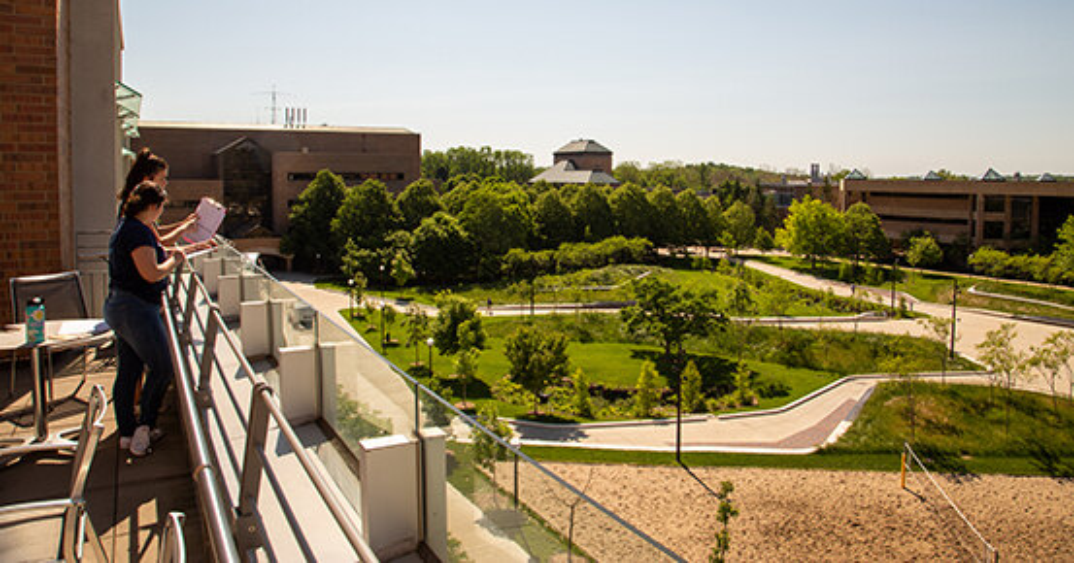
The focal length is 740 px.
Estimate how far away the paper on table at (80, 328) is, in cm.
507.8
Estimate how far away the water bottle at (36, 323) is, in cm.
448.0
